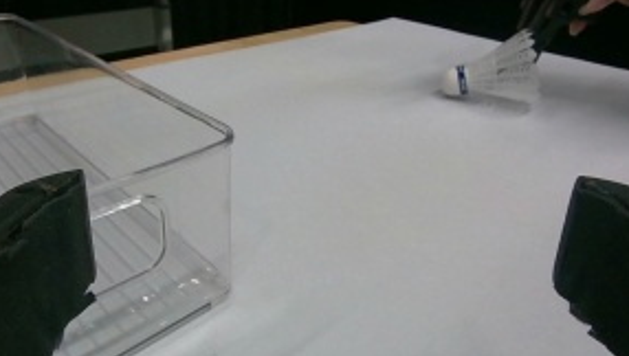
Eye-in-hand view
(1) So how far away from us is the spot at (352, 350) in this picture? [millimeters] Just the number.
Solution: 192
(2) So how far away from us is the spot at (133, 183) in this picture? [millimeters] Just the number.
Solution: 145
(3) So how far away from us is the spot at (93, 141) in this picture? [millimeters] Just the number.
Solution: 278
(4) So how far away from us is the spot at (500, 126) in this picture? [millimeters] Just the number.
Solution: 401
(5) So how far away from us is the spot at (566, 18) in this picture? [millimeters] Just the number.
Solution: 403
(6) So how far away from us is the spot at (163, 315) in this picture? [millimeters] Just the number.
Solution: 181
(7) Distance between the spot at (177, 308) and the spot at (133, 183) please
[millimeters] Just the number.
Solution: 64
